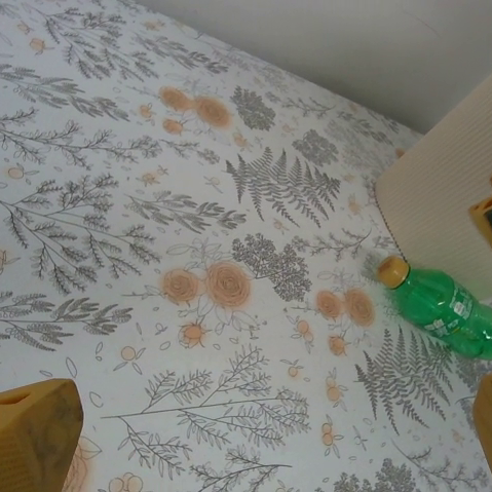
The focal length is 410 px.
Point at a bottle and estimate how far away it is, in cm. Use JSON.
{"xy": [443, 313], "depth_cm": 39.8}
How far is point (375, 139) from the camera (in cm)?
58.6
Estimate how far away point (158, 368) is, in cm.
27.4
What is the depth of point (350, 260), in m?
0.434
